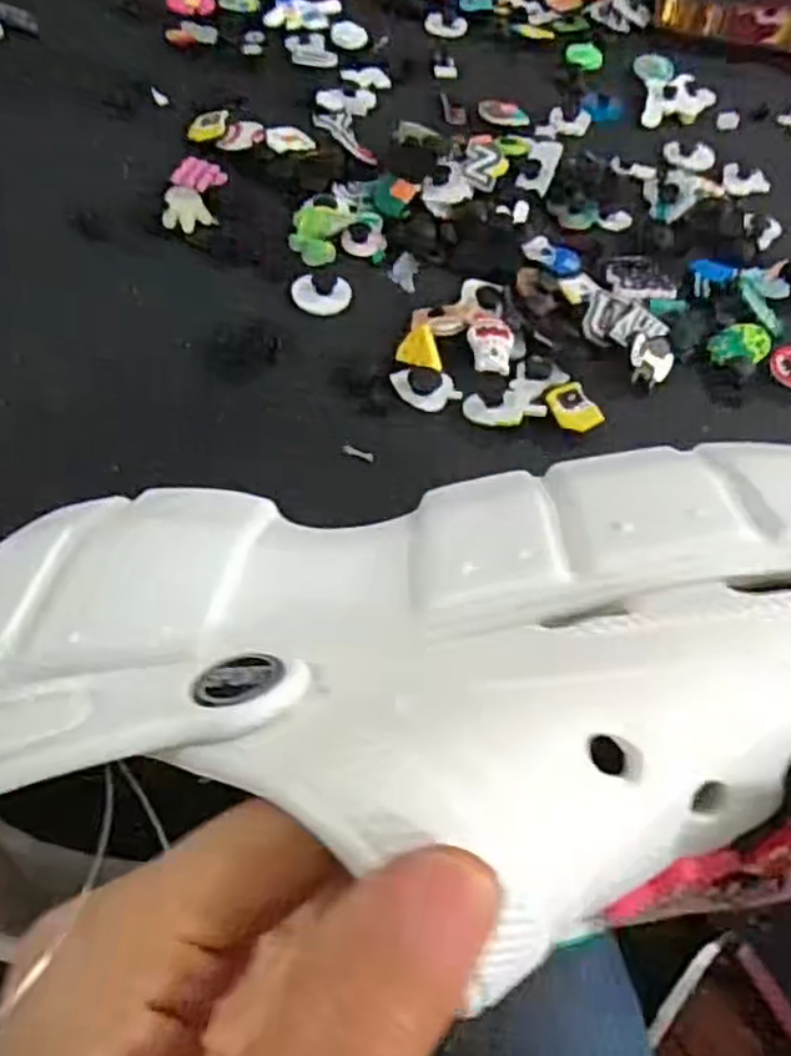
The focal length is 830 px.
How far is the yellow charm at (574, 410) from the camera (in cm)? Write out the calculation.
Edges: (557, 385), (590, 431)
Actual size ≈ 2.3 cm
Size in pixels = √((590 - 557)² + (431 - 385)²) = 57 px
Depth = focal length · actual size / size in pixels = 830 · 2.3 / 57 = 33.5 cm
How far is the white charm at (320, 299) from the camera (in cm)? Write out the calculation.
Edges: (289, 292), (353, 298)
Actual size ≈ 2.9 cm
Size in pixels = √((353 - 289)² + (298 - 292)²) = 64 px
Depth = focal length · actual size / size in pixels = 830 · 2.9 / 64 = 37.6 cm
